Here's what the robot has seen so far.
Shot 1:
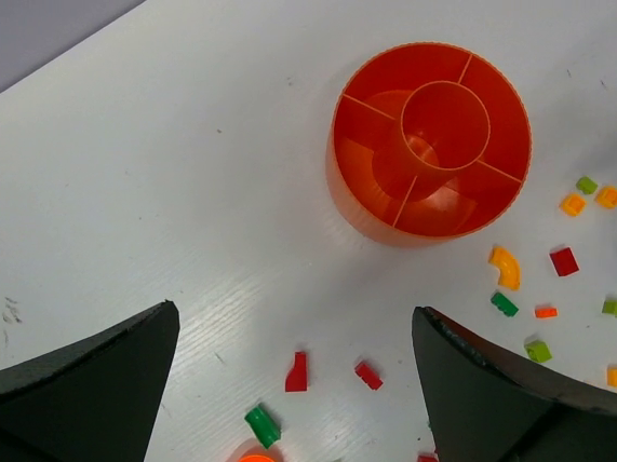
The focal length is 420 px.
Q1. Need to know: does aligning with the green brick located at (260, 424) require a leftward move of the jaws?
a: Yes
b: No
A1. a

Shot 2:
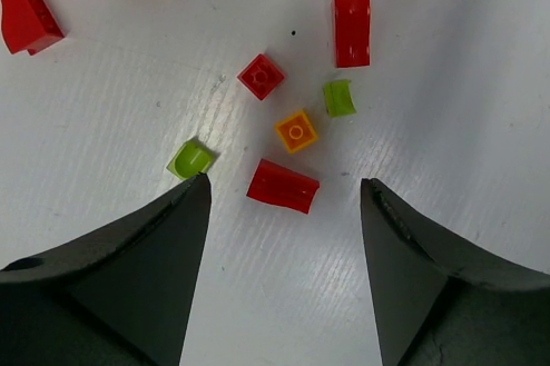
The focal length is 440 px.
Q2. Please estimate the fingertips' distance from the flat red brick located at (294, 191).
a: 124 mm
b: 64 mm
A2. b

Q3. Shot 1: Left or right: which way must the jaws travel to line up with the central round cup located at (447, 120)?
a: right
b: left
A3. a

